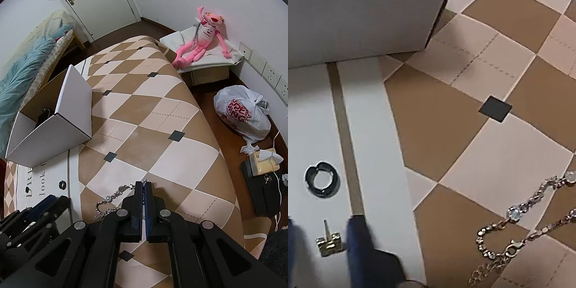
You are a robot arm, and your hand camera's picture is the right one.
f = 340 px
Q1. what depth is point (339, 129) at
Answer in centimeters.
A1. Depth: 14.1 cm.

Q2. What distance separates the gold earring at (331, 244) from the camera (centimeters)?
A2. The gold earring at (331, 244) sits about 12.3 cm away.

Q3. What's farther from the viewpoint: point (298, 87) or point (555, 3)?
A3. point (555, 3)

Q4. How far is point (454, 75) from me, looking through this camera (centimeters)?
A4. The depth is 16.9 cm.

